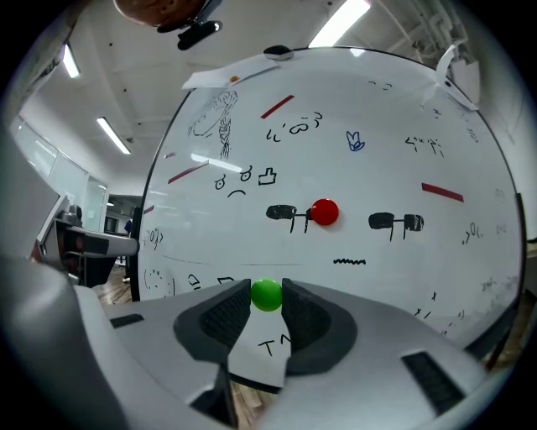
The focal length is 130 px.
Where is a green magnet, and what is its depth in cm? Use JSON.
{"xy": [267, 294], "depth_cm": 10.1}
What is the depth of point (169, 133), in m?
0.320
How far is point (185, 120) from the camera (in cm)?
30.1
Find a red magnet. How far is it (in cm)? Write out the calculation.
Location: (325, 212)
Edge pixels: (310, 212), (338, 212)
Apparent size = 338 - 310 = 28 px
Real size ~ 3.0 cm
Distance from the camera = focal length * real size / apparent size = 130 * 3.0 / 28 = 13.9 cm
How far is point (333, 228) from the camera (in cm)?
12.9
